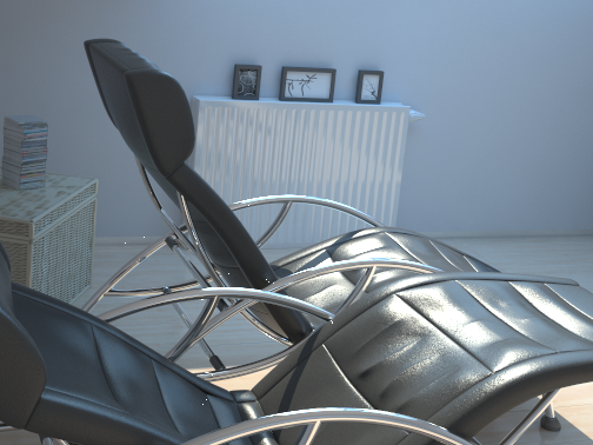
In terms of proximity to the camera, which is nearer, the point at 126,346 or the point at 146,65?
the point at 126,346

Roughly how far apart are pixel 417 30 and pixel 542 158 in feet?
3.90

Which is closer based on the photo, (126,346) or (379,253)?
(126,346)

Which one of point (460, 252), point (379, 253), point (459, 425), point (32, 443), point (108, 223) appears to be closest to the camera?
point (459, 425)

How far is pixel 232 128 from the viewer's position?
5331 millimetres

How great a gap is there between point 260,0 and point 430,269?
7.63ft

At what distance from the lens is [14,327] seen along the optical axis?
205cm

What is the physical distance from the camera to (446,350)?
2819 mm

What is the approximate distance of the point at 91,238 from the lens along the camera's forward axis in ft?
15.5

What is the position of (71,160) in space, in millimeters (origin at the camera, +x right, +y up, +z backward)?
(-1128, 310, -5206)

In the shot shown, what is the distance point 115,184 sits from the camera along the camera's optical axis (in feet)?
17.5

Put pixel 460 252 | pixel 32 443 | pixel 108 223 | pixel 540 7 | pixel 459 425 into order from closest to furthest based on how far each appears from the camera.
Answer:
pixel 459 425
pixel 32 443
pixel 460 252
pixel 108 223
pixel 540 7

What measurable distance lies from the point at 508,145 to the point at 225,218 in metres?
3.28

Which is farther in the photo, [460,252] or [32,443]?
[460,252]

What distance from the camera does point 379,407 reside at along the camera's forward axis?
2755 millimetres

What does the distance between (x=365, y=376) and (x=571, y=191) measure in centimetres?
387

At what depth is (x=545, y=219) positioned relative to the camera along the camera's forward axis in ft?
20.9

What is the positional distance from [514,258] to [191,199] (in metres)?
3.15

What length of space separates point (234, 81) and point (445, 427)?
314 centimetres

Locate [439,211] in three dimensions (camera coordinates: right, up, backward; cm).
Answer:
(83, 7, -608)

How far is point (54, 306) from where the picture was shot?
2.74 meters

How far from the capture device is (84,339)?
2.67 m

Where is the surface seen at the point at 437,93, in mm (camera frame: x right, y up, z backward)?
(792, 726, -5847)
